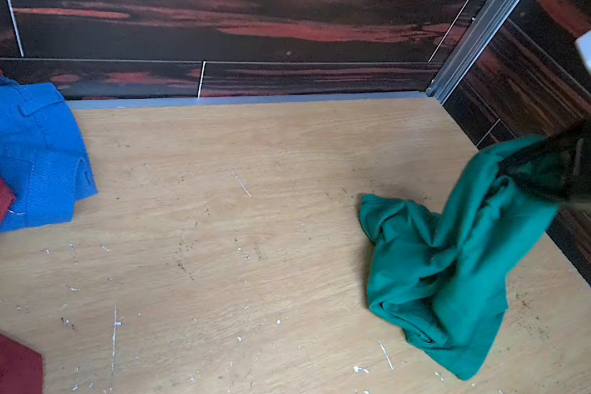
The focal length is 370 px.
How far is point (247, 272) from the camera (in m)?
0.414
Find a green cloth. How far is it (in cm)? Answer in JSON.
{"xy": [443, 262], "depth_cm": 38.6}
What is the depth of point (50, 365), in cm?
31.4
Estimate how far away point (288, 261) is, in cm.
43.8
